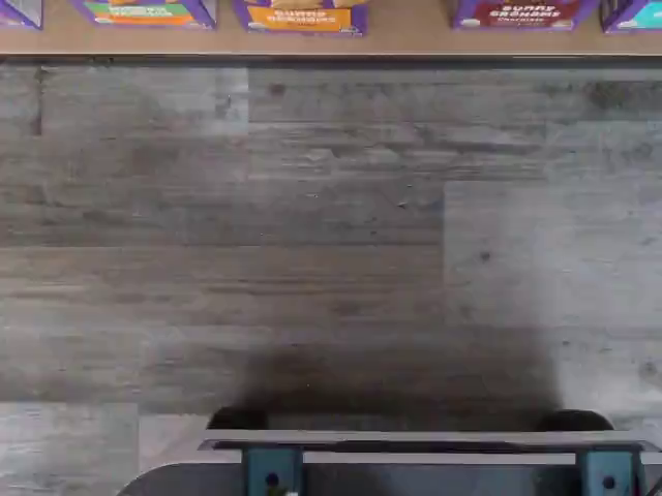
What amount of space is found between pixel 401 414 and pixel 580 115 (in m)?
0.436

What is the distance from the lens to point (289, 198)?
2.592ft

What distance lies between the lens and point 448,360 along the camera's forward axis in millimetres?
786

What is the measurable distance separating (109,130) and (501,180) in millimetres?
499

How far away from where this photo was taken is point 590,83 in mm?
781

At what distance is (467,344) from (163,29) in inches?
20.49

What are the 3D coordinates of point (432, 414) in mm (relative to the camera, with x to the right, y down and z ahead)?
(117, 196, 787)

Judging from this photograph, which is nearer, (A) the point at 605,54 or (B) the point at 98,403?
(A) the point at 605,54

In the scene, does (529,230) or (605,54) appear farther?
(529,230)

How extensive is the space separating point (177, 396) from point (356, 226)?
1.026ft

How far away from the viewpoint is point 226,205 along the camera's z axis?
0.792 meters

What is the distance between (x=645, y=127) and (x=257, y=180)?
48.9 centimetres

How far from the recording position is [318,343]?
79.0cm

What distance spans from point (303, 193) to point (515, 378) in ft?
1.160

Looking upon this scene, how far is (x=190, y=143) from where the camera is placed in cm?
79.3

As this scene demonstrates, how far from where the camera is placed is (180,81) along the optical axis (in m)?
0.793

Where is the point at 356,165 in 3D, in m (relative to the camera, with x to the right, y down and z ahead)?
(0.021, -0.119, 0.788)

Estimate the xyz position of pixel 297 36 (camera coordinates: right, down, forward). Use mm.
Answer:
(-49, -255, 716)

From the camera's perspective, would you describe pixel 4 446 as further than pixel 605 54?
Yes

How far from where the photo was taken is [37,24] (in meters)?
0.717

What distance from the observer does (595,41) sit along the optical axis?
71.3 cm
